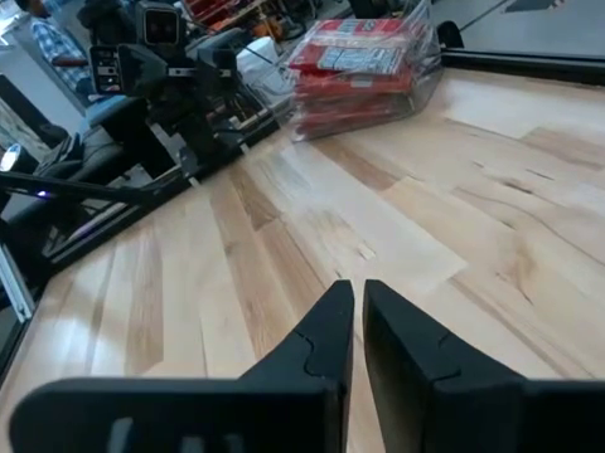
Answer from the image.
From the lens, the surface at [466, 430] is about 1.8 in away.
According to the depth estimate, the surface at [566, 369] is 8.0 in from the camera.
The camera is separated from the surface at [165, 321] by 16.8 in.
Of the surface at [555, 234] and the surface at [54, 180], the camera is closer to the surface at [555, 234].
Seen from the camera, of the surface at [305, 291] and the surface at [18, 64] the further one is the surface at [18, 64].
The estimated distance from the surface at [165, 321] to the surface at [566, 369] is 14.0 in.
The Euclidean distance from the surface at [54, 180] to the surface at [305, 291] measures 20.2 in.
